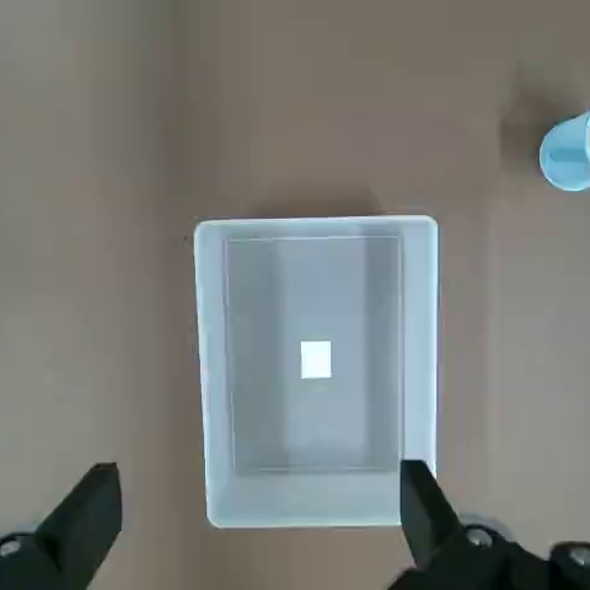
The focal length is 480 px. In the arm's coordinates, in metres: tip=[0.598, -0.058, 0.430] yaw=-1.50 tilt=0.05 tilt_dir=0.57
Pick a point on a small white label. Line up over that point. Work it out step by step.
Small white label: pixel (316, 359)
Where the gripper would land: (292, 316)
Error right in the image ≈ 0.028 m
Error up in the image ≈ -0.052 m
Image right, in the arm's axes = (cos(yaw), sin(yaw)) = (cos(-1.50), sin(-1.50)) = (0.071, -0.997)
Image up, in the arm's axes = (-sin(yaw), cos(yaw)) = (0.997, 0.071)
Move = error right · image right + error up · image up = 0.028 · (0.071, -0.997) + (-0.052) · (0.997, 0.071) = (-0.050, -0.032) m
Goal = tip + move = (0.598, -0.058) + (-0.050, -0.032) = (0.548, -0.090) m
Length of the move = √((-0.050)² + (-0.032)²) = 0.059 m
Lined up to begin with (within 0.02 m)? 0.059 ≥ 0.02, so no
